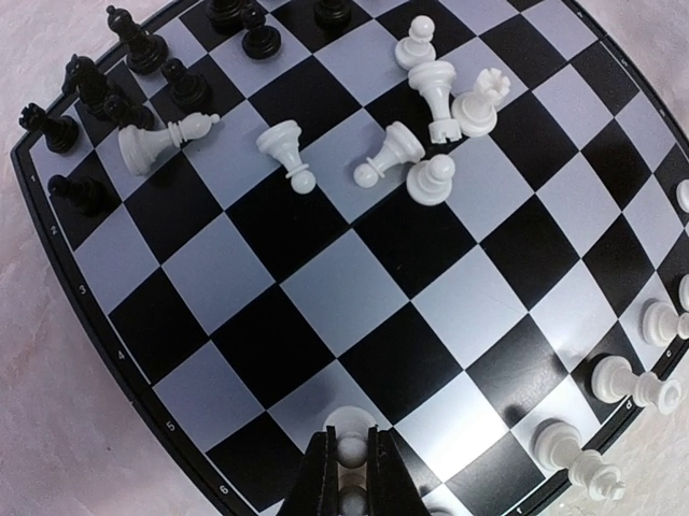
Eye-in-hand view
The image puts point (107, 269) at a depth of 0.13 meters.
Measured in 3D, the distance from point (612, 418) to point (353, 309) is 0.12 meters.
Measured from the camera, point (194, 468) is 0.12 meters away.
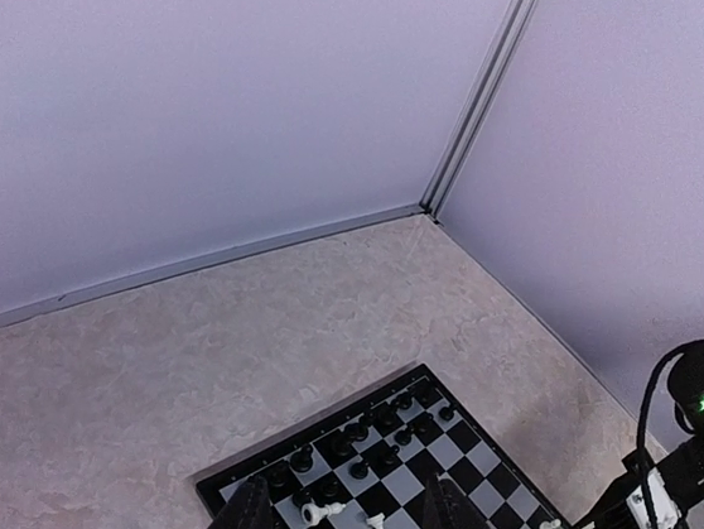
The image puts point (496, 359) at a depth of 0.56 meters.
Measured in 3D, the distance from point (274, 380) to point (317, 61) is 0.35 meters.
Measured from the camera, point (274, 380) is 0.43 meters away.
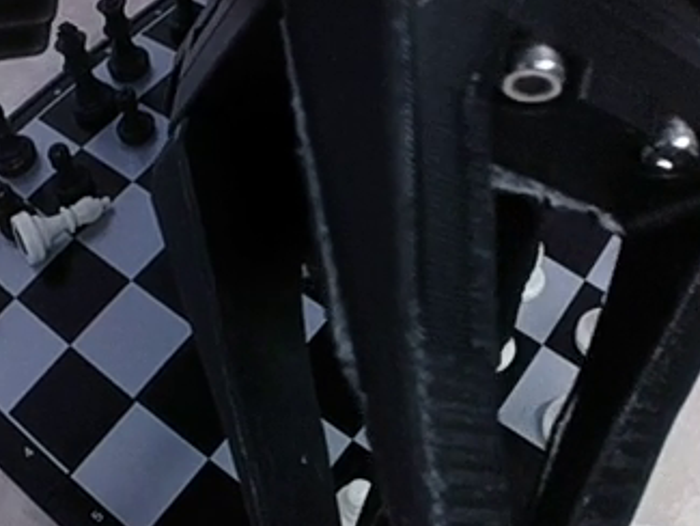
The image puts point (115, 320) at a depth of 0.25 meters.
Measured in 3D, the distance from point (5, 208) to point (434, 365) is 0.25 meters.
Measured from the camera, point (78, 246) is 0.27 meters away.
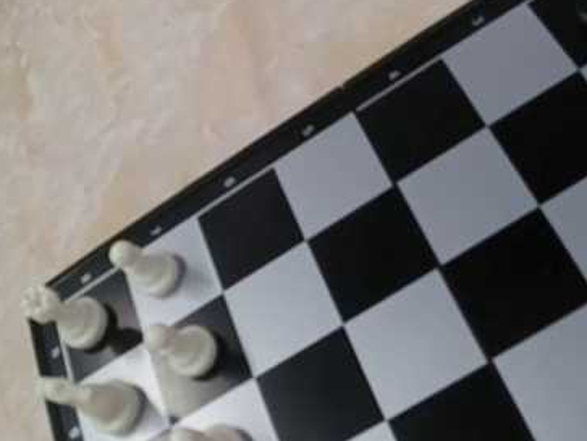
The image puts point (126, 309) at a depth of 0.27 meters.
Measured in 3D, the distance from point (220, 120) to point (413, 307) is 0.12 meters.
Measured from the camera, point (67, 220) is 0.33 meters away.
